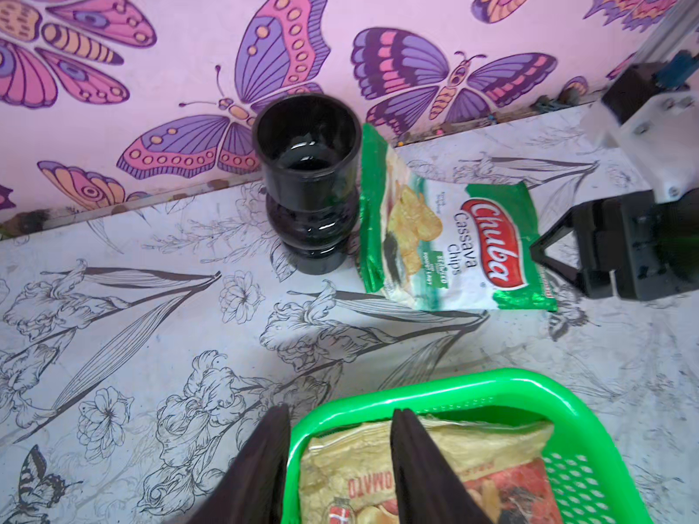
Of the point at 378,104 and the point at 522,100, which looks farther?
the point at 522,100

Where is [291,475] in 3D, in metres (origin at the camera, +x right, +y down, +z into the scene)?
(-0.042, 0.144, 0.213)

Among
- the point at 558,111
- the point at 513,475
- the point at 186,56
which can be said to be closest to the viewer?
the point at 513,475

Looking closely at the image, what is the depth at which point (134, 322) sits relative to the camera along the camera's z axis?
0.342 m

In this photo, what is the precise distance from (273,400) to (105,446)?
169 millimetres

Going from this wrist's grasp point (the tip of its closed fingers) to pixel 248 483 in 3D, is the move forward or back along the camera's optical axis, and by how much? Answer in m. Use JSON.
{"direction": "back", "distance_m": 0.032}

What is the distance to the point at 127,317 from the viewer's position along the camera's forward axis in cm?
34.5

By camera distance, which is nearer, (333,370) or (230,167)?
(333,370)

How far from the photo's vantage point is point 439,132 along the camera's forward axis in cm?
50.6

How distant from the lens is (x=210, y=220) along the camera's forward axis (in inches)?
15.95

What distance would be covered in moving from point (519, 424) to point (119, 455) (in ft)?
1.253

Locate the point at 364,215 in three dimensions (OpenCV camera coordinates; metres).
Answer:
(0.015, -0.047, 0.313)

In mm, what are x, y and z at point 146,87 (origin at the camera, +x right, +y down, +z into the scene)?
(-230, -186, 325)

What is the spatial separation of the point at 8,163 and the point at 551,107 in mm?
816

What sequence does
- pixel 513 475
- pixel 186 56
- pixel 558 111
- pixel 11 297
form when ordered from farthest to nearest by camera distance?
pixel 558 111
pixel 11 297
pixel 186 56
pixel 513 475

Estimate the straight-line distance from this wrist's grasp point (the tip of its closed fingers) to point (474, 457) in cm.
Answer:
21.1

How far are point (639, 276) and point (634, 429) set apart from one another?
0.246 m

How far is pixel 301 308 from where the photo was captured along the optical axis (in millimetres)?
360

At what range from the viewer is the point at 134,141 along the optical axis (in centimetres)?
36.9

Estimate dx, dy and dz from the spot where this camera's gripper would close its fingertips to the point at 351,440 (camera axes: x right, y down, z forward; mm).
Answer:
(3, 79, 132)

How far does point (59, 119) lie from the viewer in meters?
0.322

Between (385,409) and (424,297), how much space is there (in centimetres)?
16.0

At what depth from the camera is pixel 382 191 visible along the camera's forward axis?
1.121ft

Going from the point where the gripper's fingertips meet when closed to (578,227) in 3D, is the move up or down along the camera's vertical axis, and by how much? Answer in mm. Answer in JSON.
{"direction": "up", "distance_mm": 72}

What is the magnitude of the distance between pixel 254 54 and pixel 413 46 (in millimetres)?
201

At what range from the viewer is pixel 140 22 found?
0.279 meters

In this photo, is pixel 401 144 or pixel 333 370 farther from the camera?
pixel 401 144
